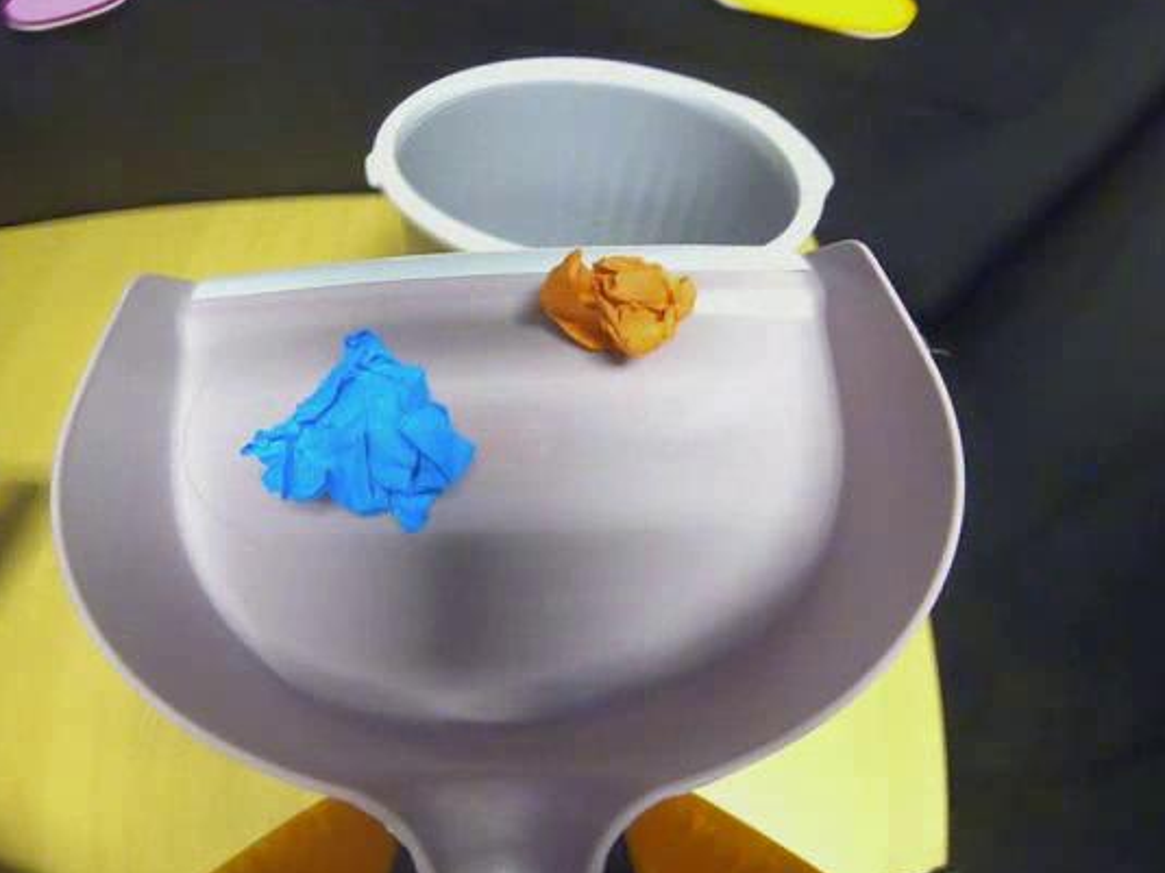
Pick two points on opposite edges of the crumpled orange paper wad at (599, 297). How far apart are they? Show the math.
Real size ≈ 3.6 cm
Edges: (546, 280), (678, 324)
Size in the image = √((678 − 546)² + (324 − 280)²) = 139 px
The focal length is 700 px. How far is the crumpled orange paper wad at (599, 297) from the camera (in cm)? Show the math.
Depth = focal length × real size ÷ size in the image = 700 × 3.6 ÷ 139 = 18.1 cm
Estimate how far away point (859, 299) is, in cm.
16.5
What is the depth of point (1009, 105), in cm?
38.5
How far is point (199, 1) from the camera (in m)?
0.351
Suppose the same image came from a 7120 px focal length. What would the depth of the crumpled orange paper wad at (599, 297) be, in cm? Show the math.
Depth = focal length × real size ÷ size in the image = 7120 × 3.6 ÷ 139 = 184.4 cm
